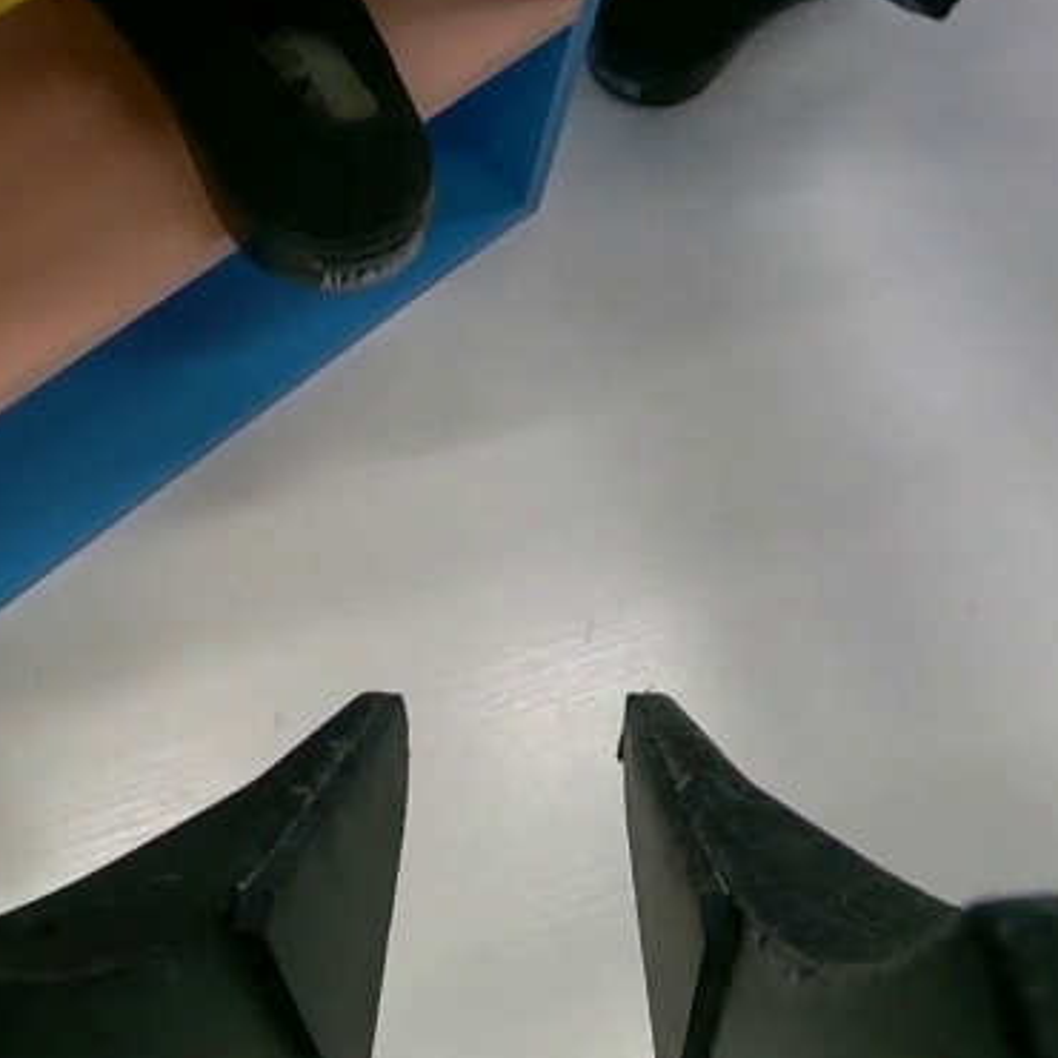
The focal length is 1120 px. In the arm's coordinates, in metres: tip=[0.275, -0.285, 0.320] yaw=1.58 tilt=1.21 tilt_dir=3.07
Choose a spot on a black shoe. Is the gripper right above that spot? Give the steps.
Black shoe: at (235, 1)
Spot straight below the gripper: (391, 871)
Gap right in the picture ≈ -0.062 m
Gap up in the picture ≈ 0.218 m
Picture right, in the arm's axes = (cos(yaw), sin(yaw)) = (cos(1.58), sin(1.58)) = (-0.009, 1.000)
Picture up, in the arm's axes = (-sin(yaw), cos(yaw)) = (-1.000, -0.009)
Move = gap right * picture right + gap up * picture up = -0.062 * (-0.009, 1.000) + 0.218 * (-1.000, -0.009) = (-0.217, -0.064) m
Goal = tip + move = (0.275, -0.285) + (-0.217, -0.064) = (0.058, -0.349) m
Length of the move = sqrt((-0.217)^2 + (-0.064)^2) = 0.226 m
Lined up (within 0.02 m)? 0.226 >= 0.02, so no
